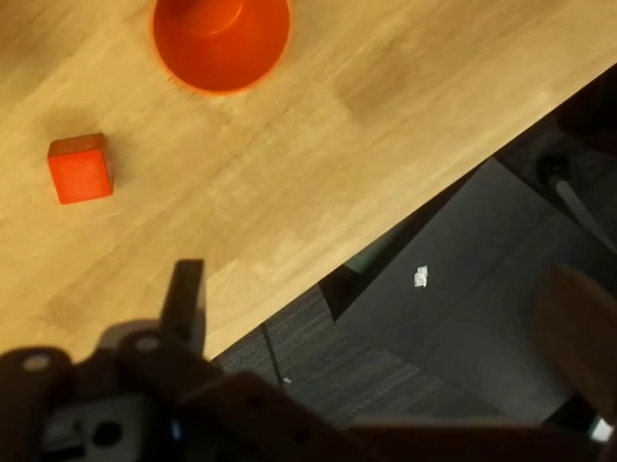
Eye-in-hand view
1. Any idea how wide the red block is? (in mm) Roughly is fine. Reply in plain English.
Somewhere near 38 millimeters.
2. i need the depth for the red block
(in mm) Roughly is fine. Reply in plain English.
Close to 418 millimeters.
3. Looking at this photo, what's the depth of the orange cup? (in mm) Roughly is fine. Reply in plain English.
Roughly 412 millimeters.
